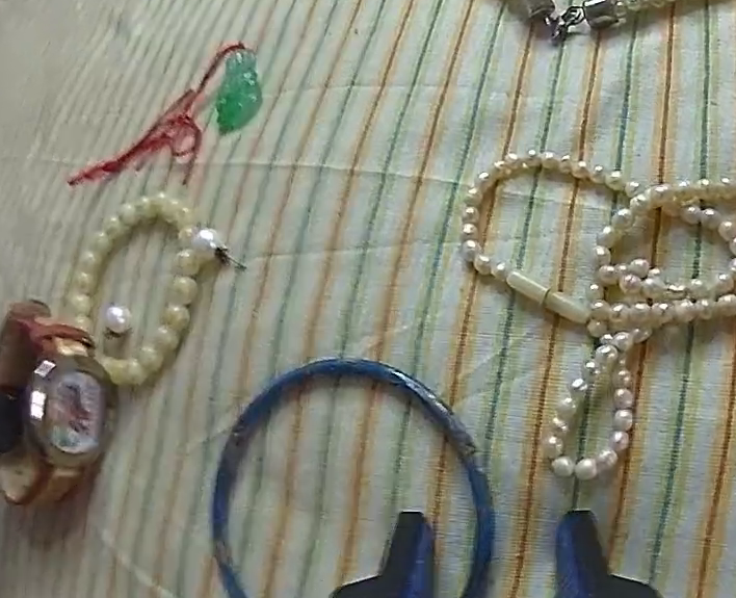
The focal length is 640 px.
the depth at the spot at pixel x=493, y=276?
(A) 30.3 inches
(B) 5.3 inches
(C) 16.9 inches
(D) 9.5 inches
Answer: (B) 5.3 inches
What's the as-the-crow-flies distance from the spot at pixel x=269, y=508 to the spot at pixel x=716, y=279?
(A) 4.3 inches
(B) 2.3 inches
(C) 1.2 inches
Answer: (A) 4.3 inches
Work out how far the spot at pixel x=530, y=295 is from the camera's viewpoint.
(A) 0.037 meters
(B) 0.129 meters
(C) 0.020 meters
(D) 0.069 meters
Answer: (B) 0.129 meters
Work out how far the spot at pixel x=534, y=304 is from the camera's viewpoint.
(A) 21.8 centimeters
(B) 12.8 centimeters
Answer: (B) 12.8 centimeters
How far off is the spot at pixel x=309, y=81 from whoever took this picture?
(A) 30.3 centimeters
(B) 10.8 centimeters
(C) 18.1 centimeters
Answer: (C) 18.1 centimeters
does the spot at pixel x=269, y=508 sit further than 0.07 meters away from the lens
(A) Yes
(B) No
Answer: (A) Yes
